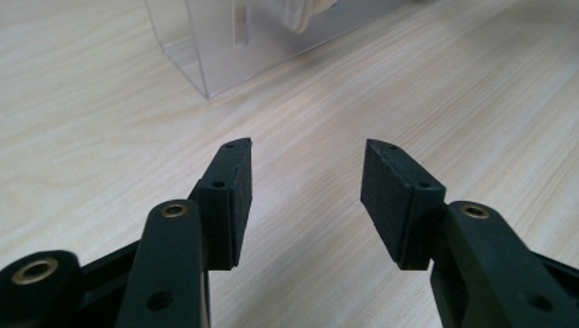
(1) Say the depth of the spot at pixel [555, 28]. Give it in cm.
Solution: approx. 26.7cm
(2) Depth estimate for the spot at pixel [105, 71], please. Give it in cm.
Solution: approx. 19.8cm
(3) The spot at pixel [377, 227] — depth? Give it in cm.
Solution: approx. 9.9cm
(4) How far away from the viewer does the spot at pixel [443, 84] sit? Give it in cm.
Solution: approx. 21.3cm
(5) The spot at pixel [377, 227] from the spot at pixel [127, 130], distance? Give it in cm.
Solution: approx. 14.9cm
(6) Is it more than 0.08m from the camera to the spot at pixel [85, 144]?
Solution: yes
